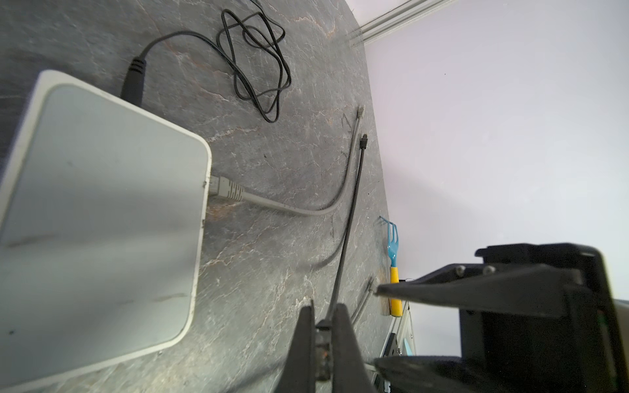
I need the power lead lined up with the gripper without moving the gripper. Should I move it left or right, as it appears in the image?
1) left 2) right
2) right

Is the gap between the gripper fingertips and the white switch at most 7.2 centimetres, measured in a straight line?
1) Yes 2) No
2) No

Against the power lead, is the white switch down or up in the picture?
1) up 2) down
2) down

Would 10 centimetres of travel straight ahead put the fingertips short of the power lead?
1) No 2) Yes
1) No

